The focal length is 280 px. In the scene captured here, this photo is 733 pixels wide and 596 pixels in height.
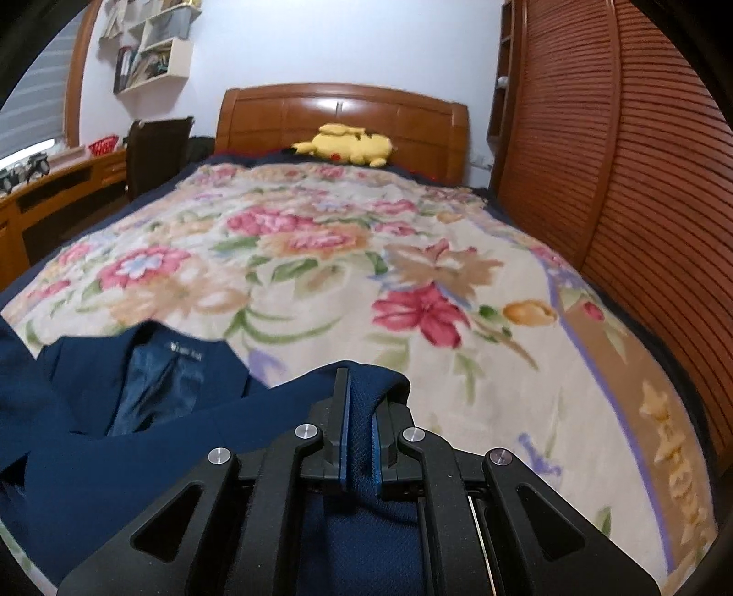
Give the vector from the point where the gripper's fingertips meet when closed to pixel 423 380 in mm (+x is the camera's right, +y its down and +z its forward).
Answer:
(68, 44, 156)

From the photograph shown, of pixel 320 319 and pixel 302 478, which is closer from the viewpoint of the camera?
pixel 302 478

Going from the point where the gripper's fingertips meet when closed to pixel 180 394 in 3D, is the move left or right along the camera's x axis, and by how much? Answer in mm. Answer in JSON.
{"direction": "left", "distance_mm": 172}

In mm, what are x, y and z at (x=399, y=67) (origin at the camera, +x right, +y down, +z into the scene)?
(236, -1378, 1203)

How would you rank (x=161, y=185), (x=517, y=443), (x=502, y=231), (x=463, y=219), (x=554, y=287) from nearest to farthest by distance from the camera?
(x=517, y=443), (x=554, y=287), (x=502, y=231), (x=463, y=219), (x=161, y=185)

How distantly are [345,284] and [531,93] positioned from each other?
4.026ft

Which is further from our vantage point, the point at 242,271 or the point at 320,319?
the point at 242,271

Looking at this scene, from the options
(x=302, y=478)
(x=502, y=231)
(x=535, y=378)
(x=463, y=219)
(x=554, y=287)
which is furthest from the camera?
(x=463, y=219)

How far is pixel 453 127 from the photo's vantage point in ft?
4.343

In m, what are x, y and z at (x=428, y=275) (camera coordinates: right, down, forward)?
(0.121, -0.049, 0.480)

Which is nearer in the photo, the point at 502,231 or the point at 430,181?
the point at 502,231

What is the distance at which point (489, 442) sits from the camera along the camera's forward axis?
0.732 feet

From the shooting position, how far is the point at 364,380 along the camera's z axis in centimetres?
11.1

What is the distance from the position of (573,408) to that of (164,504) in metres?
0.365

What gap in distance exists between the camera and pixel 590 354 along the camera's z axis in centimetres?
29.1

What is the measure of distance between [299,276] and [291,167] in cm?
96.5

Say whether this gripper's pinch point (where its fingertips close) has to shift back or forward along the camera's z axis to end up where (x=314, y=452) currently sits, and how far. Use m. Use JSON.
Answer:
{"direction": "back", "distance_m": 0.058}

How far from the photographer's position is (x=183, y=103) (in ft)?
4.186

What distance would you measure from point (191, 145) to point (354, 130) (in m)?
0.905

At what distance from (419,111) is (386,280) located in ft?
4.487

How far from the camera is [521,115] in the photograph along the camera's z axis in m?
0.915

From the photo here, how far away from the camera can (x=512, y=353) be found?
1.085 feet

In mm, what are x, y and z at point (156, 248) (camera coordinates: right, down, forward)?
(-444, -121, 495)

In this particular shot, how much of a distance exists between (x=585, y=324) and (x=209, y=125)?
2083mm

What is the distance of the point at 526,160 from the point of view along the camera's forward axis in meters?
0.929

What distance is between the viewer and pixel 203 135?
4.667ft

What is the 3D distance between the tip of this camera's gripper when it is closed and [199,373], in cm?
20.6
